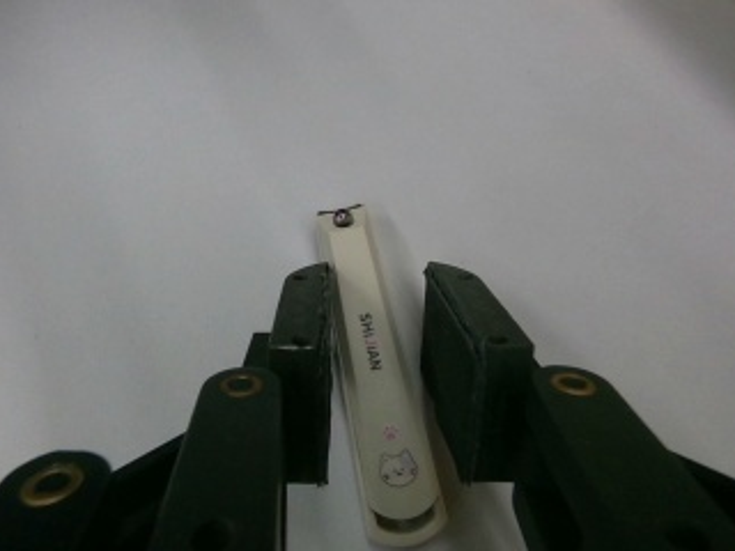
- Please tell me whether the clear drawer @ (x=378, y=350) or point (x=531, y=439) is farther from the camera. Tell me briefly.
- The camera can't see the clear drawer from here.
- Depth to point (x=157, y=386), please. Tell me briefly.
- Point (x=157, y=386) appears at a camera distance of 10.7 cm.
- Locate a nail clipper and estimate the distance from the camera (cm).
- (x=380, y=402), 9.6 cm
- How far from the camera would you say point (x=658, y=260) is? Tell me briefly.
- From the viewpoint of this photo, point (x=658, y=260) is 12.0 cm away.
